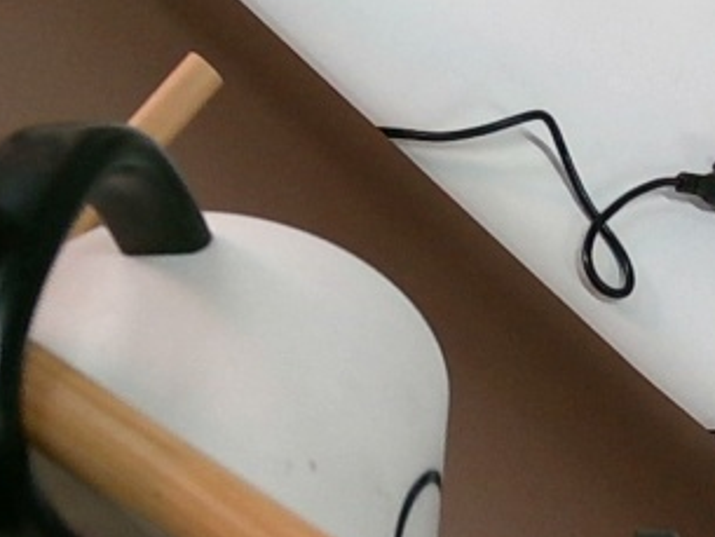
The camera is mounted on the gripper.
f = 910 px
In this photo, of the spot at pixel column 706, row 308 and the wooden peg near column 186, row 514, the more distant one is the spot at pixel column 706, row 308.
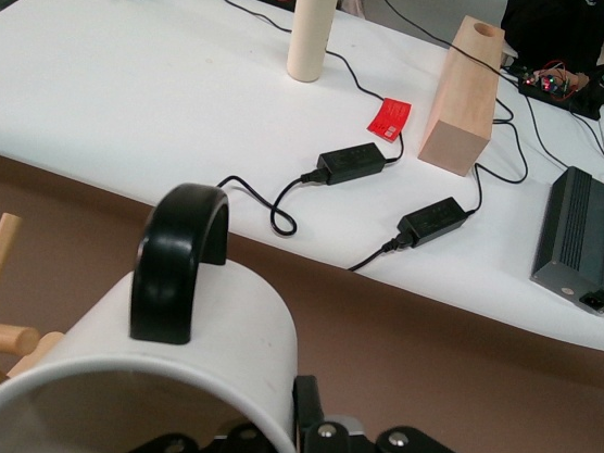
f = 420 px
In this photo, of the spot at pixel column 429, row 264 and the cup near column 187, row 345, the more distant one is the spot at pixel column 429, row 264.
